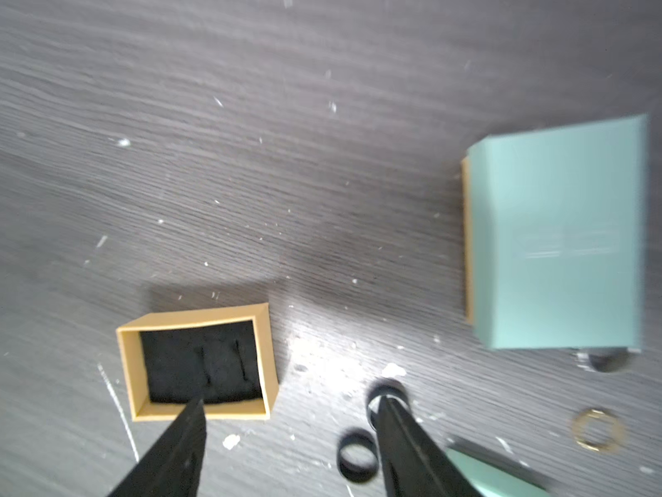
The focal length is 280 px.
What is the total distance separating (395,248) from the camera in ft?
0.48

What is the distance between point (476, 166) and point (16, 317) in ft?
0.95

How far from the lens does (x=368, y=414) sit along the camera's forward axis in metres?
0.15

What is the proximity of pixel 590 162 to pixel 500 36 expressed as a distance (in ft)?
0.22

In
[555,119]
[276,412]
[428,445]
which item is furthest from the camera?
[276,412]

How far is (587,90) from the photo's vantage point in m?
0.14

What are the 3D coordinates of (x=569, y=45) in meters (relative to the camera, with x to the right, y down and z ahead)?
(0.102, -0.082, 0.134)

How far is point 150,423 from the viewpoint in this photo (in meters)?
0.17

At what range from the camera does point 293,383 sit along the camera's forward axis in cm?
15.7

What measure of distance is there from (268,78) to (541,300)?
0.504 feet

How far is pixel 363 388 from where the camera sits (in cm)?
15.5

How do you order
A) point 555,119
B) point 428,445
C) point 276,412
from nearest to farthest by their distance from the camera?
1. point 428,445
2. point 555,119
3. point 276,412

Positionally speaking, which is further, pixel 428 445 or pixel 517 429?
pixel 517 429

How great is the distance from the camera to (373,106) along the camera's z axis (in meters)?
0.14

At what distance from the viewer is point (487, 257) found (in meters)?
0.12

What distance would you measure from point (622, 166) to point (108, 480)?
316 mm

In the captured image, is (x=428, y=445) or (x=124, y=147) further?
(x=124, y=147)

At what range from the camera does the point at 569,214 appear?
0.11 m

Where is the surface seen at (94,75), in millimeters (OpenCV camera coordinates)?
(-138, -94, 148)

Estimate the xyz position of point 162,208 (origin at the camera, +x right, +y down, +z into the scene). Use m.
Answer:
(-0.099, -0.022, 0.153)

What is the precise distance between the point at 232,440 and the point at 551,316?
0.17 metres

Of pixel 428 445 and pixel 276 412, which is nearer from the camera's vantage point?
pixel 428 445

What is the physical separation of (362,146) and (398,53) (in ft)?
0.14
